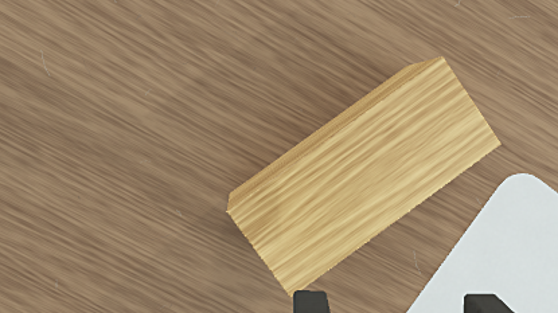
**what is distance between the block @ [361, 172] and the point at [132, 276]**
Approximately 11.6 cm.

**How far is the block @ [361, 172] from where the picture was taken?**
Approximately 19.6 cm.

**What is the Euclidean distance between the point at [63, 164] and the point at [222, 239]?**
Approximately 7.8 cm.

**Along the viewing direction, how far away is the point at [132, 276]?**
Approximately 23.8 cm.

